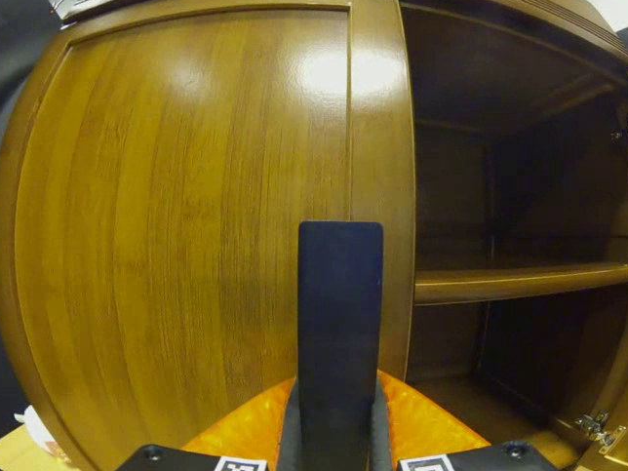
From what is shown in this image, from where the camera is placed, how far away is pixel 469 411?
363mm

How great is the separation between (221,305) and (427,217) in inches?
16.03

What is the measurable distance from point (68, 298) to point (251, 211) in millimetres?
133

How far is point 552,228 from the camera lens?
1.081 ft

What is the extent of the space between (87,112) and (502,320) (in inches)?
23.50

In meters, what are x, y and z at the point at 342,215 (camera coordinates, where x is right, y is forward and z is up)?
(0.014, 0.153, 0.011)

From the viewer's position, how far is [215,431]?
0.09 m

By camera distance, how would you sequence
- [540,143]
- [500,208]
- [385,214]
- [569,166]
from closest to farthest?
[385,214]
[569,166]
[540,143]
[500,208]

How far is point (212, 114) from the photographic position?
0.15 meters

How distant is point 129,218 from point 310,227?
104 mm

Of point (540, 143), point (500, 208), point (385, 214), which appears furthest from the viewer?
point (500, 208)

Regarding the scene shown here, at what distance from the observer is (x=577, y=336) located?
25.6 cm

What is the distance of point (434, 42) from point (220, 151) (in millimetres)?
216

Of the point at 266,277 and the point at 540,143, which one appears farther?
the point at 540,143

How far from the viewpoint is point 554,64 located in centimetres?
18.7

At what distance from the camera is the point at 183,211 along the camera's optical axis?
0.15m

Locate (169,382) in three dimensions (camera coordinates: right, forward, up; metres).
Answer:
(-0.086, 0.150, -0.097)

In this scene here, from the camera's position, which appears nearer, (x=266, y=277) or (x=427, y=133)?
(x=266, y=277)

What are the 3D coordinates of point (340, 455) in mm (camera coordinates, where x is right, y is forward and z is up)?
(11, 108, -113)

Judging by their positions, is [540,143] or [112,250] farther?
[540,143]

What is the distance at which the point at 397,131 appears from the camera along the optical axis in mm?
144

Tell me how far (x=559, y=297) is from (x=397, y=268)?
13.07 inches

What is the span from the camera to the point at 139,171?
0.484ft
